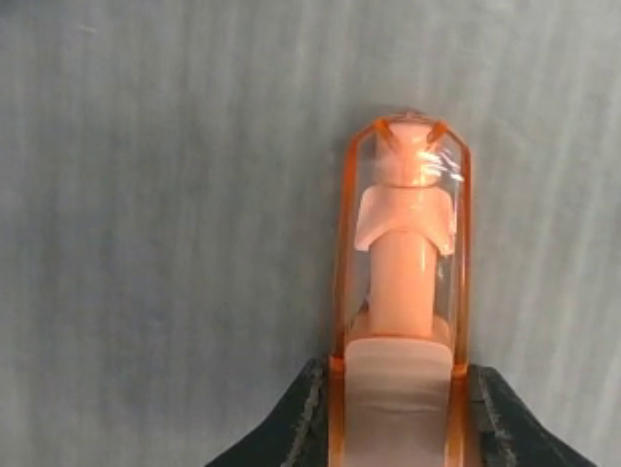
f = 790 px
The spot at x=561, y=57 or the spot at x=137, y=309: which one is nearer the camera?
the spot at x=561, y=57
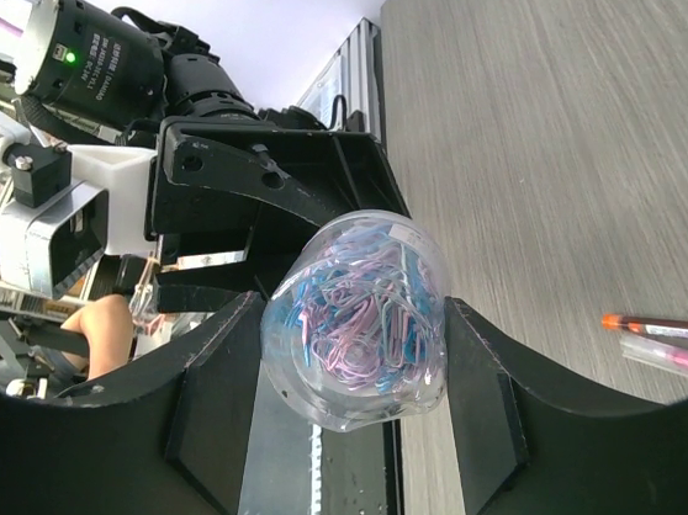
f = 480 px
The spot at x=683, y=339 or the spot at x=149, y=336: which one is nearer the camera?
the spot at x=683, y=339
